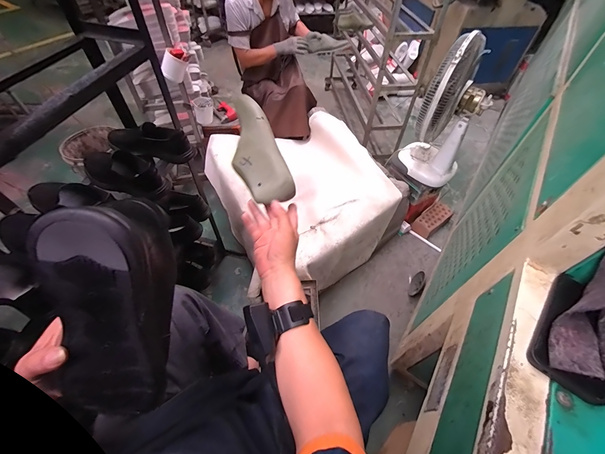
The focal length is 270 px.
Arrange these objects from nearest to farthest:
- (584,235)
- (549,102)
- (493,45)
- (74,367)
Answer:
(74,367) → (584,235) → (549,102) → (493,45)

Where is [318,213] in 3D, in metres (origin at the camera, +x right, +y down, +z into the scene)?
(0.074, -0.061, 1.222)

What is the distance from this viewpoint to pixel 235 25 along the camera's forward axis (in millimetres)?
1560

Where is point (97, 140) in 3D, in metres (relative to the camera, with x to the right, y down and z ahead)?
(-1.178, -0.497, 1.571)

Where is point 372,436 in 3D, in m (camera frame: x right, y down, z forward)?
(0.273, 0.811, 1.059)

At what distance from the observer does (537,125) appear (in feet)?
2.772

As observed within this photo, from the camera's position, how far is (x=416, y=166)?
4.416 ft

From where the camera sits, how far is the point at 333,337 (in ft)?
1.747

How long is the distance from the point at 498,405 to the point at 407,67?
275.2 centimetres

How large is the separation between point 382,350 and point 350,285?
2.789 feet

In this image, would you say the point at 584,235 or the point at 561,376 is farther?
the point at 584,235

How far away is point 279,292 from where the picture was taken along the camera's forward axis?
42.1 cm

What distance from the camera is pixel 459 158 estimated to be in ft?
6.419

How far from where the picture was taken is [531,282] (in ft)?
1.353

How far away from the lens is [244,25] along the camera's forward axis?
156.7 centimetres

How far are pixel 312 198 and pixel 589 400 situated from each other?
43.08 inches

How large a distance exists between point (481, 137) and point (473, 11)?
842 mm

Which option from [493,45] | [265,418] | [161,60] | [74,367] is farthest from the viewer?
[493,45]

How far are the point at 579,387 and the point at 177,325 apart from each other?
59.0 centimetres

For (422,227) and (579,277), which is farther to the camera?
(422,227)

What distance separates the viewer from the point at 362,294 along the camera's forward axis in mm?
1333

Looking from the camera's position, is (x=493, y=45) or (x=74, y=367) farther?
(x=493, y=45)

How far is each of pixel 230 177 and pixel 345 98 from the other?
1.519 metres
